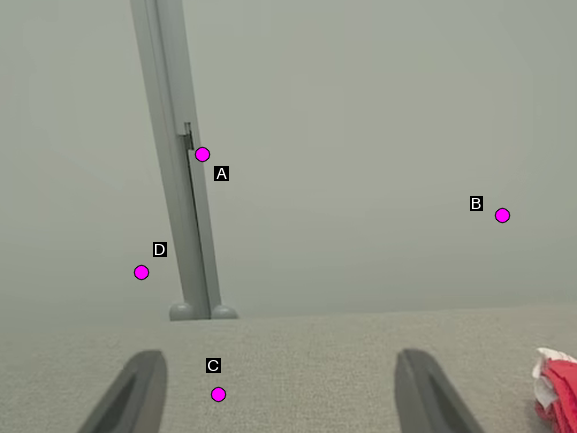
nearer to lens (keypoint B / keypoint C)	Keypoint C.
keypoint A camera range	76.7 cm.
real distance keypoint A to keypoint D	20.6 cm.
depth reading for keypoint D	84.0 cm.
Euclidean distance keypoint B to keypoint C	51.1 cm.
